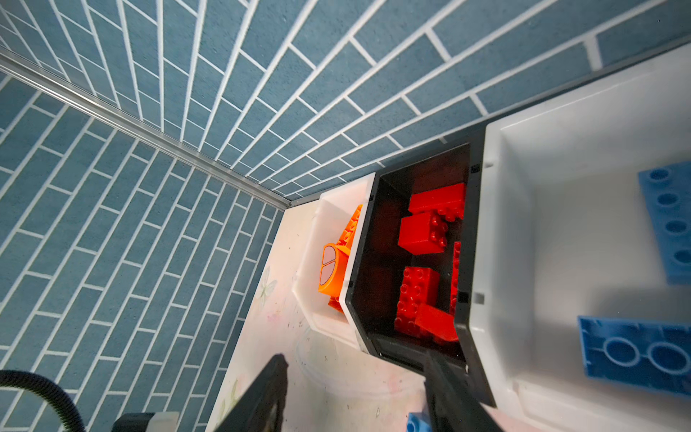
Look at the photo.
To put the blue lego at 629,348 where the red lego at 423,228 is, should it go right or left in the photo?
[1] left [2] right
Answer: [1]
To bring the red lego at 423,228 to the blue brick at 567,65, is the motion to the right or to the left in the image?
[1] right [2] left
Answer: [1]
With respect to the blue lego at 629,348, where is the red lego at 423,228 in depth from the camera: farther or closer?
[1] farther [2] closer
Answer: [1]
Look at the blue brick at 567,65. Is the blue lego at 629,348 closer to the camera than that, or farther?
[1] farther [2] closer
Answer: [2]
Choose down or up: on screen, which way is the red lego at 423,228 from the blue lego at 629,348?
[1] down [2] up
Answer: [2]
